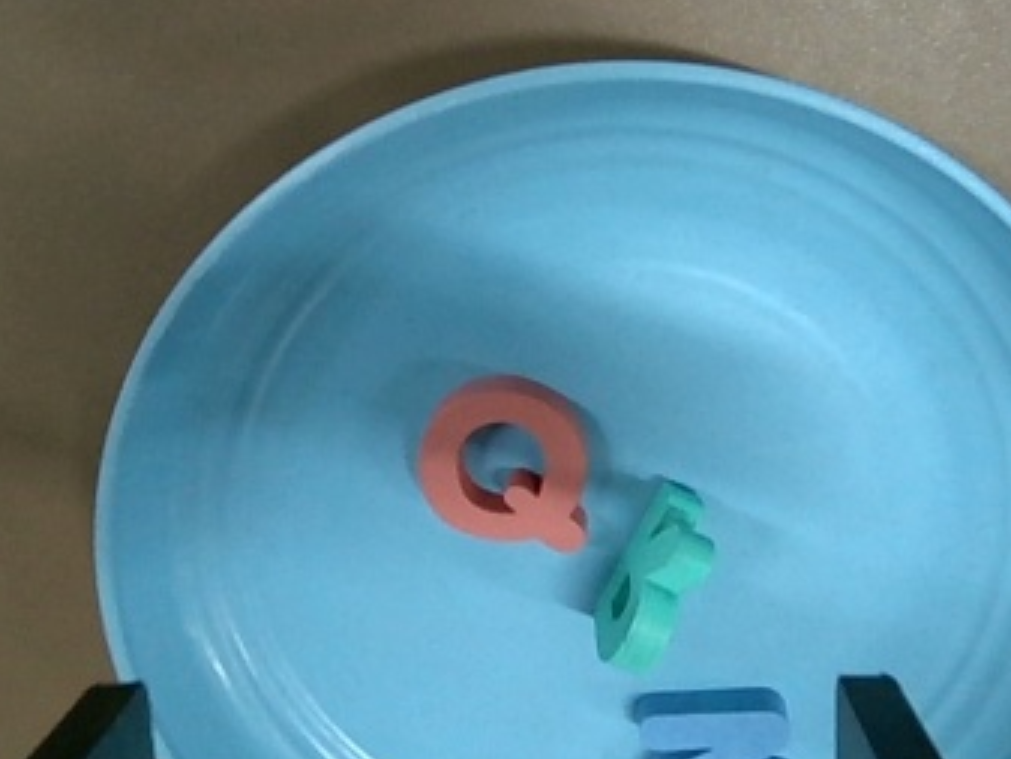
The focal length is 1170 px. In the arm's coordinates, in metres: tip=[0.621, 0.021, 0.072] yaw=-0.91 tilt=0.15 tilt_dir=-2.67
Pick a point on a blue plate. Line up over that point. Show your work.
Blue plate: at (958, 328)
Spot straight below the gripper: (524, 491)
Gap right in the image ≈ 0.081 m
Gap up in the image ≈ 0.033 m
Image right, in the arm's axes = (cos(yaw), sin(yaw)) = (cos(-0.91), sin(-0.91)) = (0.614, -0.790)
Image up, in the arm's axes = (-sin(yaw), cos(yaw)) = (0.790, 0.614)
Move = gap right * image right + gap up * image up = 0.081 * (0.614, -0.790) + 0.033 * (0.790, 0.614) = (0.076, -0.044) m
Goal = tip + move = (0.621, 0.021) + (0.076, -0.044) = (0.697, -0.023) m
Length of the move = sqrt(0.076^2 + (-0.044)^2) = 0.088 m
Lined up already (within 0.02 m)? 0.088 >= 0.02, so no
